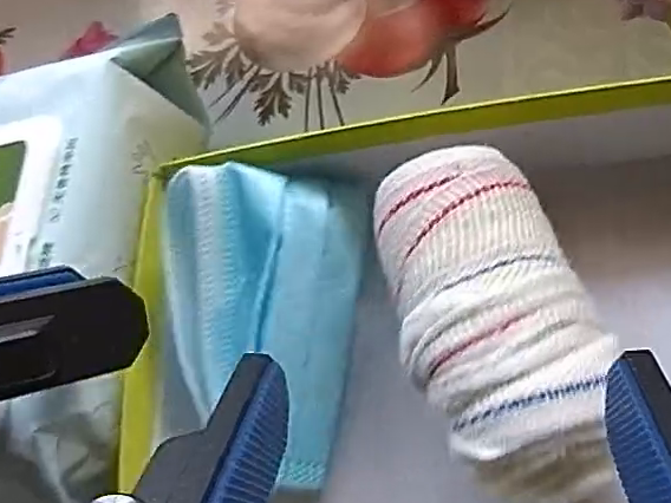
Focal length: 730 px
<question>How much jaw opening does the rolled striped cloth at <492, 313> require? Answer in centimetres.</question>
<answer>Approximately 4.3 centimetres.</answer>
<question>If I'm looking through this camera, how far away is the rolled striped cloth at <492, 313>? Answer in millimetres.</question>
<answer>It's roughly 147 millimetres from the lens.</answer>
